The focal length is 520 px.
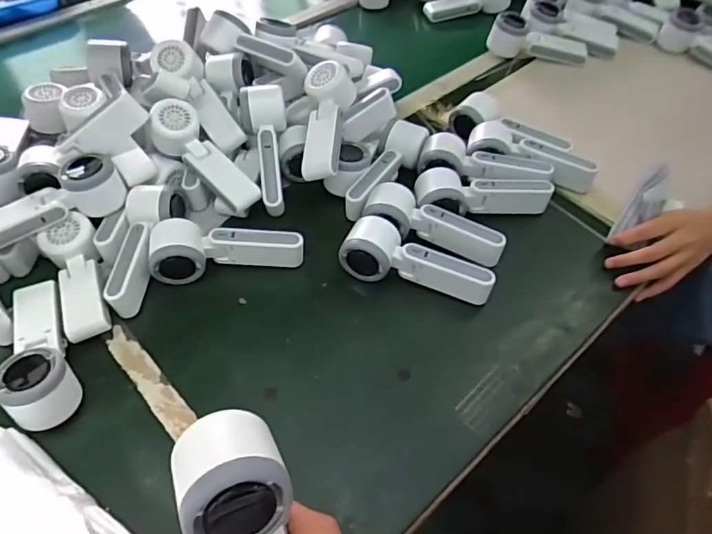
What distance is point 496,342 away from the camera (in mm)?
547

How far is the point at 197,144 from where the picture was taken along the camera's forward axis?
25.35 inches

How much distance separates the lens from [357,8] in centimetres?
104.1

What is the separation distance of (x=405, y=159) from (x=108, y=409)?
45.0cm

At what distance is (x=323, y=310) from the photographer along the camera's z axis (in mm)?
572

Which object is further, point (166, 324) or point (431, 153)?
point (431, 153)

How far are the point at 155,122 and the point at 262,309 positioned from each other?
258 mm

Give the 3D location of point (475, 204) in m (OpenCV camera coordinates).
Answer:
(0.147, -0.077, 0.645)

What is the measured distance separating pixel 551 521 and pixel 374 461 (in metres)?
0.83

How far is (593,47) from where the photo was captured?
2.892 ft

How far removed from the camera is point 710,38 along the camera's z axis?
86.9 cm

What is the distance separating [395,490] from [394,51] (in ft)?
2.88

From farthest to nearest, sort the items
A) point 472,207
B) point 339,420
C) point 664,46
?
point 664,46
point 472,207
point 339,420

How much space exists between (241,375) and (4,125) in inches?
18.51

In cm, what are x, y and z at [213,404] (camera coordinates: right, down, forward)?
(-13.6, 13.1, 50.2)

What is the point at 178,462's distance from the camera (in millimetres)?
292

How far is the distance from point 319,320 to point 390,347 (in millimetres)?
82

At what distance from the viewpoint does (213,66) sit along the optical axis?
2.307ft

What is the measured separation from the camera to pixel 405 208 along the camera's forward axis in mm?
621

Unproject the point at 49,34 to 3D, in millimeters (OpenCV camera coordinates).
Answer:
(-607, -463, 1041)

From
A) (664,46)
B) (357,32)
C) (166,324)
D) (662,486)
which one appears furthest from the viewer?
(357,32)

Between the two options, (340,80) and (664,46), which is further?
(664,46)

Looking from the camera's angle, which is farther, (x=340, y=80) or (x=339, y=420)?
(x=340, y=80)
